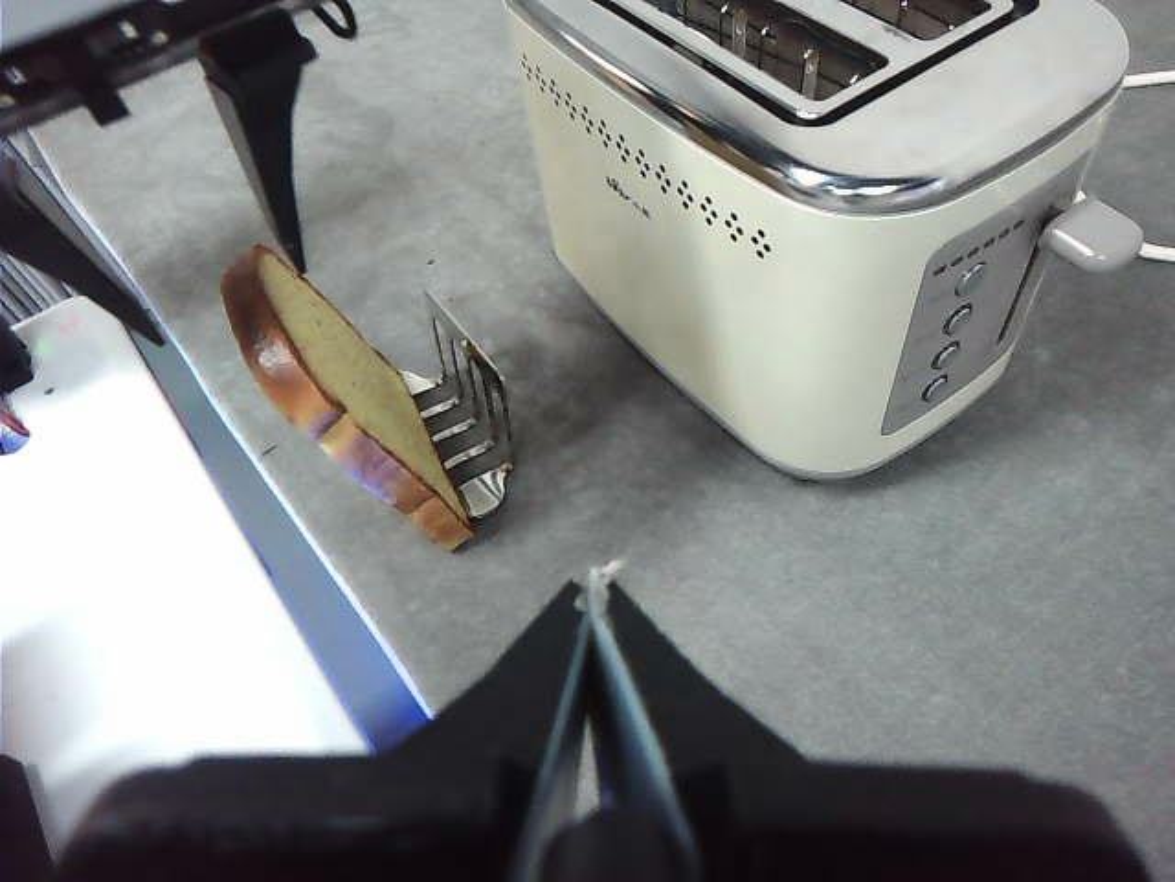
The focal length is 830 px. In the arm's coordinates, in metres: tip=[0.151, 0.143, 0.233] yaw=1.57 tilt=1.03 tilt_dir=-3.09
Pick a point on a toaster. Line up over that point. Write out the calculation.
Toaster: at (808, 221)
Spot straight below the gripper: (644, 872)
Gap right in the image ≈ 0.063 m
Gap up in the image ≈ 0.160 m
Image right, in the arm's axes = (cos(yaw), sin(yaw)) = (cos(1.57), sin(1.57)) = (0.001, 1.000)
Image up, in the arm's axes = (-sin(yaw), cos(yaw)) = (-1.000, 0.001)
Move = gap right · image right + gap up · image up = 0.063 · (0.001, 1.000) + 0.160 · (-1.000, 0.001) = (-0.160, 0.063) m
New position = tip + move = (0.151, 0.143) + (-0.160, 0.063) = (-0.009, 0.206) m
Length of the move = √((-0.160)² + 0.063²) = 0.172 m
Lined up before the move (within 0.02 m)? 0.172 ≥ 0.02, so no
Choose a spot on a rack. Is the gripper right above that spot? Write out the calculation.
Rack: at (469, 414)
Spot straight below the gripper: (644, 872)
Gap right in the image ≈ -0.088 m
Gap up in the image ≈ 0.219 m
Image right, in the arm's axes = (cos(yaw), sin(yaw)) = (cos(1.57), sin(1.57)) = (0.001, 1.000)
Image up, in the arm's axes = (-sin(yaw), cos(yaw)) = (-1.000, 0.001)
Move = gap right · image right + gap up · image up = -0.088 · (0.001, 1.000) + 0.219 · (-1.000, 0.001) = (-0.219, -0.088) m
New position = tip + move = (0.151, 0.143) + (-0.219, -0.088) = (-0.068, 0.055) m
Length of the move = √((-0.219)² + (-0.088)²) = 0.236 m
Lined up (within 0.02 m)? 0.236 ≥ 0.02, so no
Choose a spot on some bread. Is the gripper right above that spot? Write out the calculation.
Bread: at (340, 394)
Spot straight below the gripper: (644, 872)
Gap right in the image ≈ -0.107 m
Gap up in the image ≈ 0.142 m
Image right, in the arm's axes = (cos(yaw), sin(yaw)) = (cos(1.57), sin(1.57)) = (0.001, 1.000)
Image up, in the arm's axes = (-sin(yaw), cos(yaw)) = (-1.000, 0.001)
Move = gap right · image right + gap up · image up = -0.107 · (0.001, 1.000) + 0.142 · (-1.000, 0.001) = (-0.142, -0.107) m
New position = tip + move = (0.151, 0.143) + (-0.142, -0.107) = (0.009, 0.036) m
Length of the move = √((-0.142)² + (-0.107)²) = 0.178 m
Lined up (within 0.02 m)? 0.178 ≥ 0.02, so no
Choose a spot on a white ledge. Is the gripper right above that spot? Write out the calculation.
White ledge: at (129, 554)
Spot straight below the gripper: (644, 872)
Gap right in the image ≈ -0.255 m
Gap up in the image ≈ 0.146 m
Image right, in the arm's axes = (cos(yaw), sin(yaw)) = (cos(1.57), sin(1.57)) = (0.001, 1.000)
Image up, in the arm's axes = (-sin(yaw), cos(yaw)) = (-1.000, 0.001)
Move = gap right · image right + gap up · image up = -0.255 · (0.001, 1.000) + 0.146 · (-1.000, 0.001) = (-0.146, -0.255) m
New position = tip + move = (0.151, 0.143) + (-0.146, -0.255) = (0.005, -0.112) m
Length of the move = √((-0.146)² + (-0.255)²) = 0.294 m
Lined up (within 0.02 m)? 0.294 ≥ 0.02, so no
